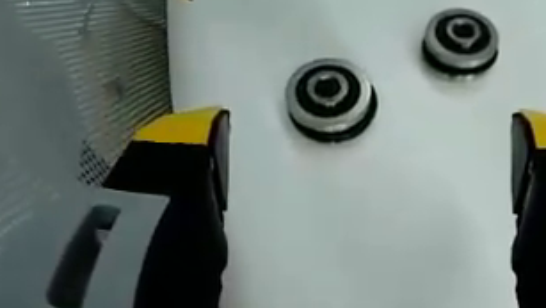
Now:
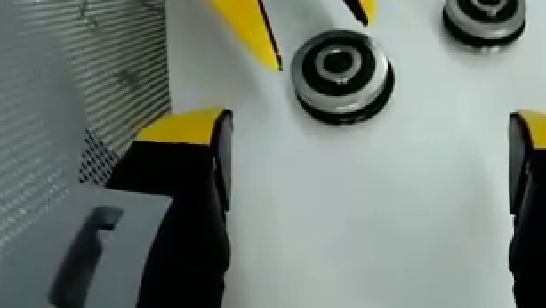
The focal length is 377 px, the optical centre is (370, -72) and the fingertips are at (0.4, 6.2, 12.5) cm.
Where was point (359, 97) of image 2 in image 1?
[346, 118]
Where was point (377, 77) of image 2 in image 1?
[362, 101]
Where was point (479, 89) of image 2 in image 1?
[455, 113]
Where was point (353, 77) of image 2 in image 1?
[340, 101]
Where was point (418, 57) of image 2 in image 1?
[400, 83]
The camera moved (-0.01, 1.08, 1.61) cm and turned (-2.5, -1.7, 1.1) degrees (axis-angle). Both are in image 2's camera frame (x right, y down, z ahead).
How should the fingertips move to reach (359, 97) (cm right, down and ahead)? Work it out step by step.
In image 1: (346, 118)
Lens distortion: too large to triangulate
Depth ≈ 14.0 cm
Right of the camera ≈ -0.4 cm
Down from the camera ≈ 6.8 cm
Offset = (right, down, depth) - fingertips = (-0.4, 6.8, 14.0) - (0.4, 6.2, 12.5) = (-0.8, 0.6, 1.5) cm
Between the fingers? maybe
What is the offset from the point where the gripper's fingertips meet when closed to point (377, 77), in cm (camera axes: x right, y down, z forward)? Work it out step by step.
In image 1: (362, 101)
Lens distortion: too large to triangulate
Depth ≈ 14.7 cm
Right of the camera ≈ 0.3 cm
Down from the camera ≈ 6.1 cm
Offset = (right, down, depth) - fingertips = (0.3, 6.1, 14.7) - (0.4, 6.2, 12.5) = (-0.1, -0.1, 2.2) cm
Between the fingers? no
